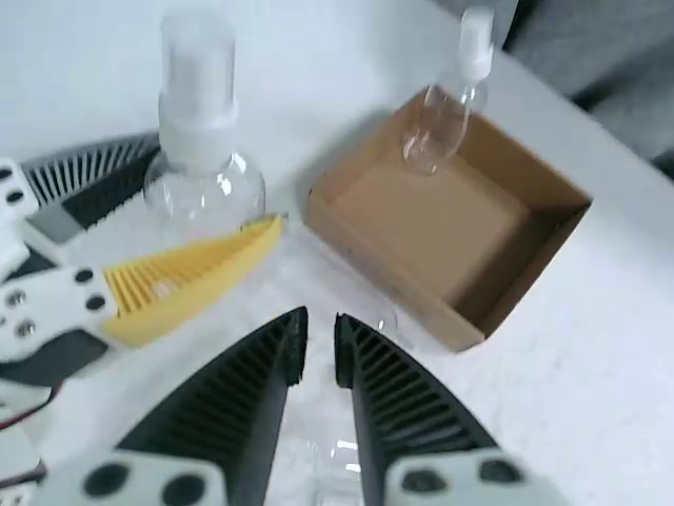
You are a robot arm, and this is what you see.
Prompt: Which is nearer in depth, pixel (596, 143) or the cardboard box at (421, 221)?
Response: The cardboard box at (421, 221).

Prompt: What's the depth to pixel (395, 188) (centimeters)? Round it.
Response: Around 41 cm.

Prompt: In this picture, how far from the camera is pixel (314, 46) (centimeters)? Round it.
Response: Around 47 cm.

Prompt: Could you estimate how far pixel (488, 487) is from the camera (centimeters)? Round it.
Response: Around 7 cm.

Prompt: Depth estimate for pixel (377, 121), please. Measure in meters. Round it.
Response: Around 0.44 m.

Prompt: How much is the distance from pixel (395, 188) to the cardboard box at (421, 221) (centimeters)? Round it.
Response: Around 4 cm.

